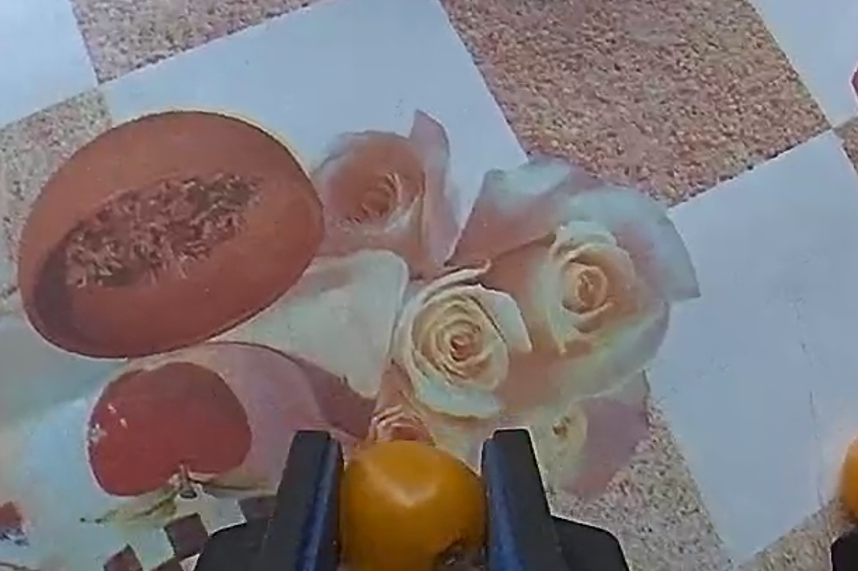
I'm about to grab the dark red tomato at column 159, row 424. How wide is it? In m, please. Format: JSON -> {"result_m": 0.017}
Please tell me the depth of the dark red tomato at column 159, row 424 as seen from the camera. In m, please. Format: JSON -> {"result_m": 0.132}
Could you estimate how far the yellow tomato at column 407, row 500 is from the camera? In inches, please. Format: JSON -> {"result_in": 4.5}
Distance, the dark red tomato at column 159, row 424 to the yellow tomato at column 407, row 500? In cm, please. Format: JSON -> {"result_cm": 4.4}
